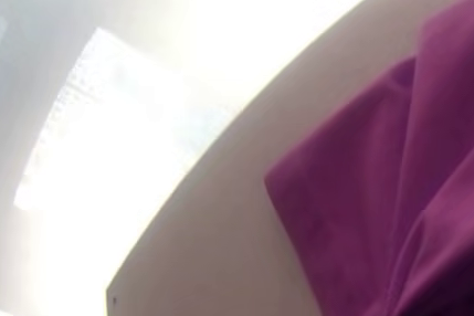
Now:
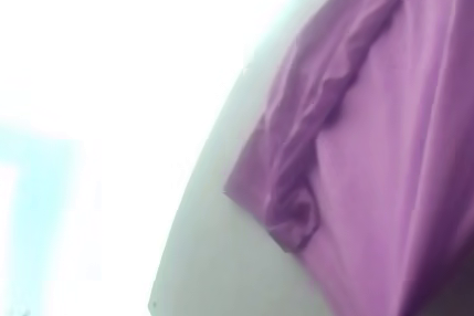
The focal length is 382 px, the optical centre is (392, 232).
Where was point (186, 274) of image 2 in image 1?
[162, 311]
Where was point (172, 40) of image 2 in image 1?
out of view
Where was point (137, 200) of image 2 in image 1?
[139, 120]
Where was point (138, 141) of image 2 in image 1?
[166, 35]
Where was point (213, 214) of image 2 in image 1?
[235, 252]
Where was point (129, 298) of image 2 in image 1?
[97, 239]
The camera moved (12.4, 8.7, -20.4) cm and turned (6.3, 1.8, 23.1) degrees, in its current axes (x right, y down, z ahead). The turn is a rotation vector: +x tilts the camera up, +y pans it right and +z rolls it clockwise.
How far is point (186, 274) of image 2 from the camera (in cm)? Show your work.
Match in image 1: (162, 311)
Lens distortion: too large to triangulate
Depth ≈ 41.5 cm
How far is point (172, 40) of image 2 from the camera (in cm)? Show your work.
Match in image 1: out of view, so can't triangulate
Depth ≈ 45.2 cm
